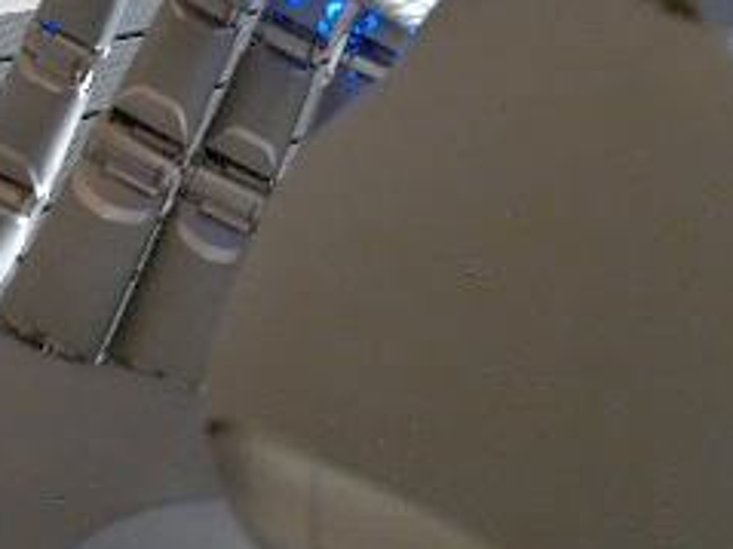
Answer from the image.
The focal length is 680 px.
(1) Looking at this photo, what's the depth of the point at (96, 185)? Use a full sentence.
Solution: The point at (96, 185) lies at roughly 10.4cm from the camera.
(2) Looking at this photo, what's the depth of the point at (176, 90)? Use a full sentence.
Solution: The point at (176, 90) lies at roughly 11.1cm from the camera.
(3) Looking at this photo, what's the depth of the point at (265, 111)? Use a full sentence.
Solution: The point at (265, 111) lies at roughly 11.8cm from the camera.
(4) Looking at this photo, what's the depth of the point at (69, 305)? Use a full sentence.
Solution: The point at (69, 305) lies at roughly 10.1cm from the camera.
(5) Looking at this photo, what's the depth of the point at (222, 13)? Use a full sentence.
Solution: The point at (222, 13) lies at roughly 11.4cm from the camera.
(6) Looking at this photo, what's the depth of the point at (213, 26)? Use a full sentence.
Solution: The point at (213, 26) lies at roughly 11.4cm from the camera.
